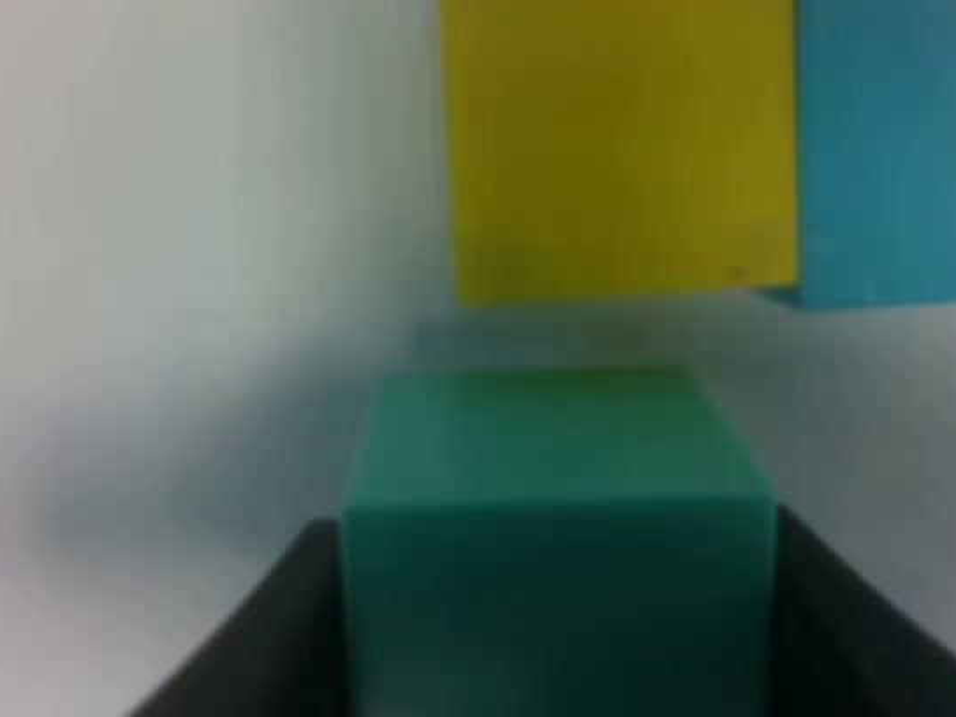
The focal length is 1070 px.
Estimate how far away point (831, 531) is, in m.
0.170
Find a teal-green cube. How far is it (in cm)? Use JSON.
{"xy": [560, 531], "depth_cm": 11.4}
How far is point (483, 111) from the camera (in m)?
0.118
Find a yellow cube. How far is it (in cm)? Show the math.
Position in the image: (620, 69)
Edges: (448, 125), (792, 109)
Apparent size = sqrt((792 - 448)^2 + (125 - 109)^2) = 344 px
Physical size: about 3.9 cm
Distance from the camera = focal length * physical size / apparent size = 1070 * 3.9 / 344 = 12.1 cm
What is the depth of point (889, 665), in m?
0.104
